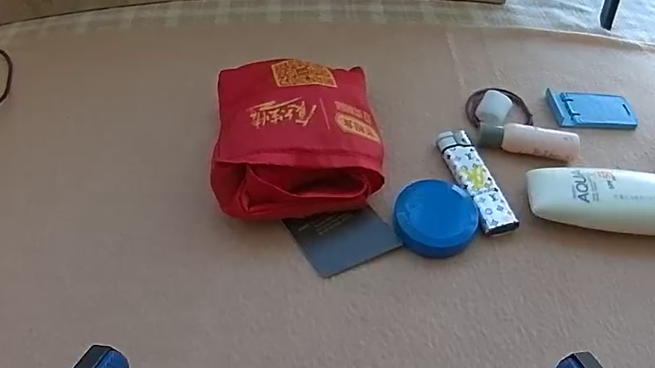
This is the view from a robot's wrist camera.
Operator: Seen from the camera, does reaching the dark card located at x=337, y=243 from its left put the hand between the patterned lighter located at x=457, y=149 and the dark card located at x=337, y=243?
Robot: No.
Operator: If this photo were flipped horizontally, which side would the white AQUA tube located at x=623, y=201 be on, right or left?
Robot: Left.
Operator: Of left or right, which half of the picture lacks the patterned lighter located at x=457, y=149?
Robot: Left.
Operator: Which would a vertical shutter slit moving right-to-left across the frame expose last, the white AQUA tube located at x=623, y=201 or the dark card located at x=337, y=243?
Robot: The dark card.
